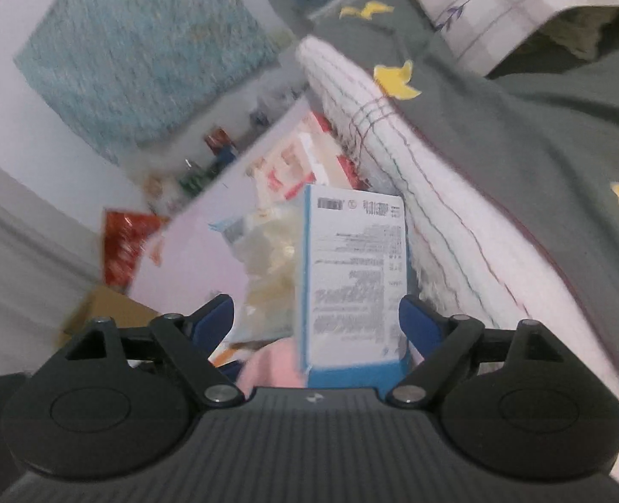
the spot at pixel 262,41 z-depth (meters):
1.34
sensor-to-spot at pixel 218,96 distance (meters):
1.54
the spot at pixel 185,243 depth value (meters):
0.51
the spot at pixel 185,68 range from camera (meters):
1.37
the spot at pixel 265,179 distance from the spot at pixel 218,96 (meters):
1.53
the spot at pixel 487,50–the spot at pixel 185,243 distance (meters):
0.50
